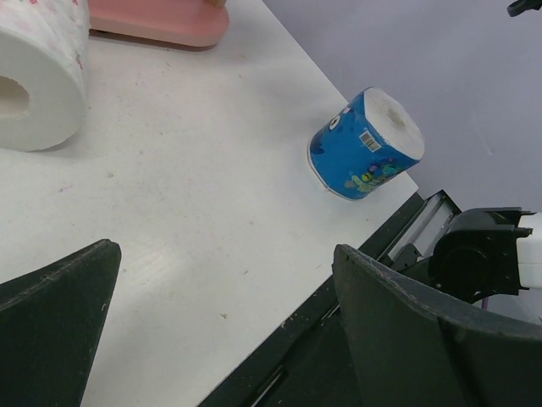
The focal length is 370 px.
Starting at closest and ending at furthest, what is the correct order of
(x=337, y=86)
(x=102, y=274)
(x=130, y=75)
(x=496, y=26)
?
(x=102, y=274), (x=130, y=75), (x=496, y=26), (x=337, y=86)

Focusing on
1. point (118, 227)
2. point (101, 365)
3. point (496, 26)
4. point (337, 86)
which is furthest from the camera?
point (337, 86)

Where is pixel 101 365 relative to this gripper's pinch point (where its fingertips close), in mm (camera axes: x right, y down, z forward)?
(-93, 88, 82)

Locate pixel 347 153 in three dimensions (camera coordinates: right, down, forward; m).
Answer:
(0.091, -0.059, 0.451)

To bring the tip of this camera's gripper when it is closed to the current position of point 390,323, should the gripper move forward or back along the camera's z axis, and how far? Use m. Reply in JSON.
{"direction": "back", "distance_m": 0.052}

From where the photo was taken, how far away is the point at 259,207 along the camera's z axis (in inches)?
15.61

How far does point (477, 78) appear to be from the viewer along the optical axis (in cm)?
59.9

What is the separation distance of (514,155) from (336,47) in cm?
35.0

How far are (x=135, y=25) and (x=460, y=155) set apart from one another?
54.7cm

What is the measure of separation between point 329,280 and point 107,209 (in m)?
0.240

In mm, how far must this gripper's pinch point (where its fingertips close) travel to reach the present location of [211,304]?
170

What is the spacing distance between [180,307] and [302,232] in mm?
176

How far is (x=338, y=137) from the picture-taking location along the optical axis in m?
0.457

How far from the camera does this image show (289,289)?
36.1 centimetres

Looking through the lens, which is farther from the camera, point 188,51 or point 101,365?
point 188,51

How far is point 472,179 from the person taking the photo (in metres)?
0.653

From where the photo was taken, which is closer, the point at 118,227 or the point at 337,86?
the point at 118,227

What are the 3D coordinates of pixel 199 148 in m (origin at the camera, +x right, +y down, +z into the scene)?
(-0.078, -0.059, 0.390)

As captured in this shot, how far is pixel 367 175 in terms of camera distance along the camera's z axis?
0.457 m

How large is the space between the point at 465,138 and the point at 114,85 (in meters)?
0.553

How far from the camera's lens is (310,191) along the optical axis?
0.464 m

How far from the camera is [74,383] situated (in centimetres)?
10.6

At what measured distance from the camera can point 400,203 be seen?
581 mm

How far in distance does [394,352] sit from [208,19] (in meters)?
0.501

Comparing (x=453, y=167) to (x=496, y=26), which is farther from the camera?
(x=453, y=167)

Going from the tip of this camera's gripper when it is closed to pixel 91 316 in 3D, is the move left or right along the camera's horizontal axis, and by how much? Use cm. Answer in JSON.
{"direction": "left", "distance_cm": 4.1}

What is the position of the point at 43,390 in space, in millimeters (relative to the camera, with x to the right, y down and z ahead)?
(-59, 48, 88)
